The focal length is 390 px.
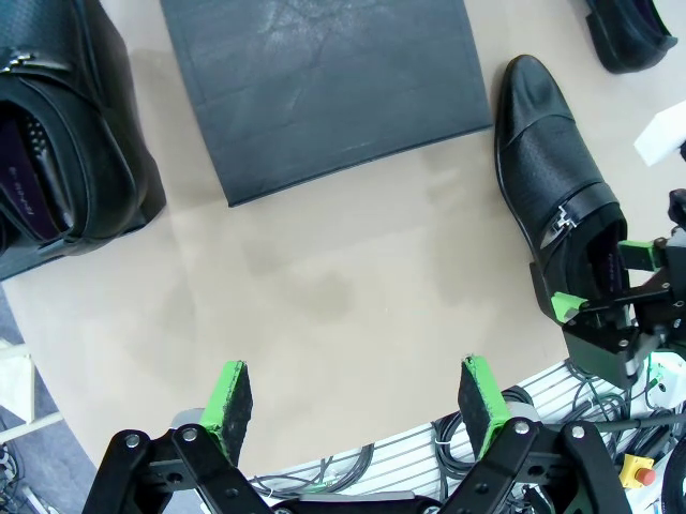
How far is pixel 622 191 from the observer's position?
368 mm

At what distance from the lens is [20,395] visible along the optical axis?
103.7 cm

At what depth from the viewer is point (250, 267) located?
33.8 cm

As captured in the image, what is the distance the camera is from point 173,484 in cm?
8.8

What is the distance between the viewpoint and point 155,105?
30.2 cm

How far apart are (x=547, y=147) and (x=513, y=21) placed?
15.2cm

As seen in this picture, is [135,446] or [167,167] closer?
[135,446]

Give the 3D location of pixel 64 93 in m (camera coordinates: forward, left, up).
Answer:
(0.162, 0.155, 0.093)

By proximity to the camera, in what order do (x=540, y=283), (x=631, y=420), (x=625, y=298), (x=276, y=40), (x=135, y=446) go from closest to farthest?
(x=135, y=446) < (x=625, y=298) < (x=276, y=40) < (x=540, y=283) < (x=631, y=420)

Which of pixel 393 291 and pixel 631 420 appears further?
pixel 631 420

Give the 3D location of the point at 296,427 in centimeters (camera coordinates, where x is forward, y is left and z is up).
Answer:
(36.9, 4.7, -17.1)

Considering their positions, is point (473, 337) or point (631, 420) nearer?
point (473, 337)

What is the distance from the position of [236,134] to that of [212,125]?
0.70 inches

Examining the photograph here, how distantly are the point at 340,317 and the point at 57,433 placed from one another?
172.3cm

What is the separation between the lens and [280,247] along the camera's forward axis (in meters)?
0.338

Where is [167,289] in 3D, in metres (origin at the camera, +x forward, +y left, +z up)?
(0.333, 0.161, -0.028)

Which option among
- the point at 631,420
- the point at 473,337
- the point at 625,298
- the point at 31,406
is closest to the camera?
the point at 625,298

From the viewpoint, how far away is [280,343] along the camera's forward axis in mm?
352

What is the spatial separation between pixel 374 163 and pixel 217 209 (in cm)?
14.4

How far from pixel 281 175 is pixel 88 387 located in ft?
1.023

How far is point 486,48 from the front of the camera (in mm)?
326

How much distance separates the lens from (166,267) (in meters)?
0.329

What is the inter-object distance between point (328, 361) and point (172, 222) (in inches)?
7.64
